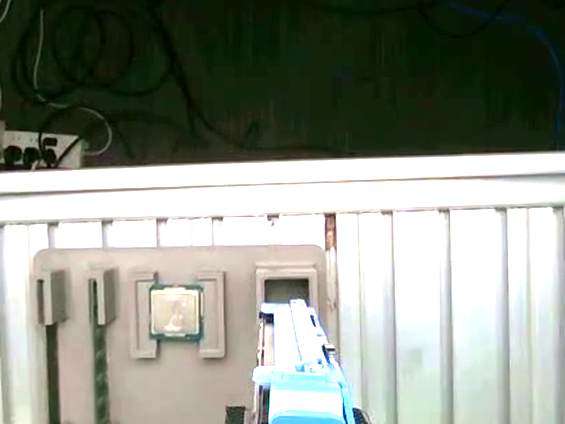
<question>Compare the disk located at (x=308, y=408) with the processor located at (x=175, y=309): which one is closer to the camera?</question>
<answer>disk</answer>
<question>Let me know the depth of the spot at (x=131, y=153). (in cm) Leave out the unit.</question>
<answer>121.0</answer>
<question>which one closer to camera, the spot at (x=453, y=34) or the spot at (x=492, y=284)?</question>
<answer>spot at (x=492, y=284)</answer>
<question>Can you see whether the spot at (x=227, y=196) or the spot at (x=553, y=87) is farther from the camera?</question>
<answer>spot at (x=553, y=87)</answer>
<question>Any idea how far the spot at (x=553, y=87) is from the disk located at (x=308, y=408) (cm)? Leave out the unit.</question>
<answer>127.6</answer>
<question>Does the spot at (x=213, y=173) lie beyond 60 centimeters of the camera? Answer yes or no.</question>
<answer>no</answer>
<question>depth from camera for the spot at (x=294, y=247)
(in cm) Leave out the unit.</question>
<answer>37.2</answer>
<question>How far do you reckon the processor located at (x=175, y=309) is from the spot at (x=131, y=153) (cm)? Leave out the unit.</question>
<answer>91.7</answer>
